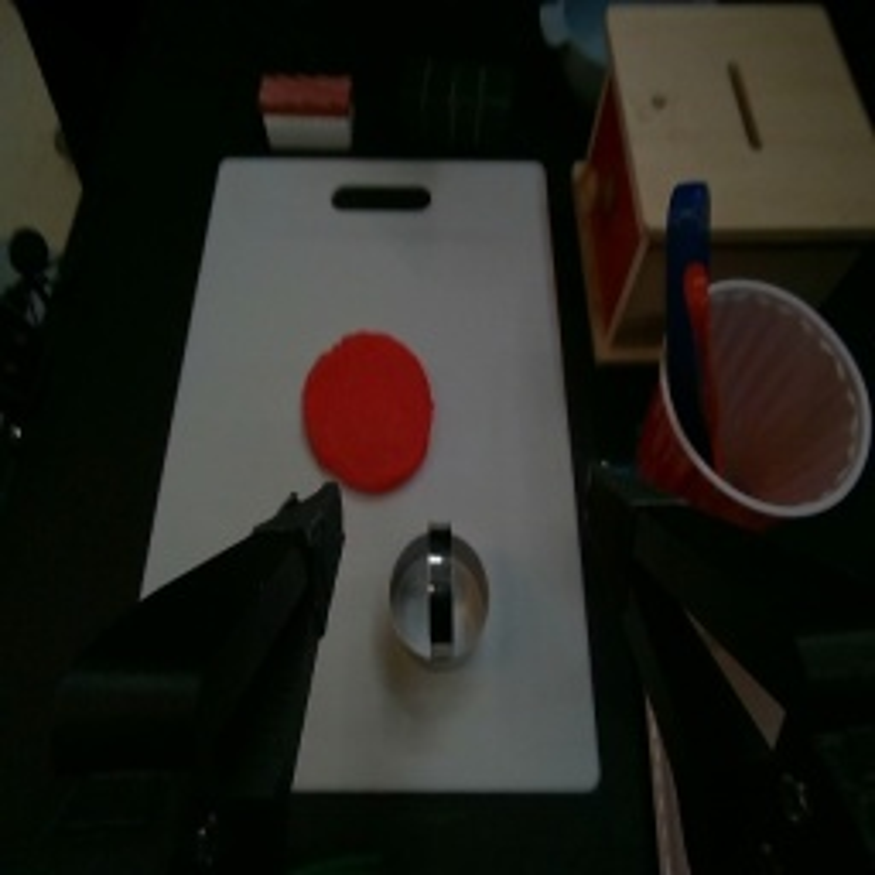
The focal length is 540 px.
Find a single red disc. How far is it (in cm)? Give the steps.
Position in the image: (370, 405)
Edges: (302, 413), (432, 413)
Apparent size = 432 - 302 = 130 px
Physical size ≈ 8.6 cm
Depth = focal length · physical size / apparent size = 540 · 8.6 / 130 = 35.7 cm
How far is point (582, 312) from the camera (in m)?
0.399
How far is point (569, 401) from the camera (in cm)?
37.4
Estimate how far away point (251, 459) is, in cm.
35.0
